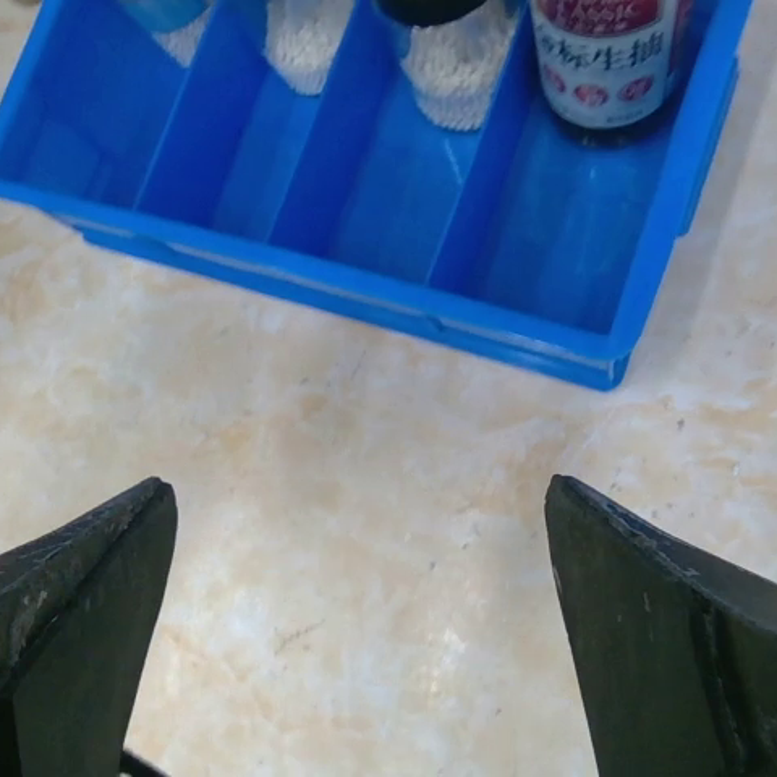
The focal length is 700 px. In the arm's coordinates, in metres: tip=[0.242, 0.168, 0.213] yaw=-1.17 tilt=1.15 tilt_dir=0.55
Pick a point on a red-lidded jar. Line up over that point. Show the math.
Red-lidded jar: pixel (609, 41)
Spot straight below the gripper: (497, 536)
Gap right in the image ≈ 0.066 m
Gap up in the image ≈ 0.178 m
Image right, in the arm's axes = (cos(yaw), sin(yaw)) = (cos(-1.17), sin(-1.17)) = (0.390, -0.921)
Image up, in the arm's axes = (-sin(yaw), cos(yaw)) = (0.921, 0.390)
Move = gap right × image right + gap up × image up = 0.066 × (0.390, -0.921) + 0.178 × (0.921, 0.390) = (0.190, 0.009) m
Goal = tip + move = (0.242, 0.168) + (0.190, 0.009) = (0.432, 0.177) m
Length of the move = √(0.190² + 0.009²) = 0.190 m
Lined up already (within 0.02 m)? 0.190 ≥ 0.02, so no
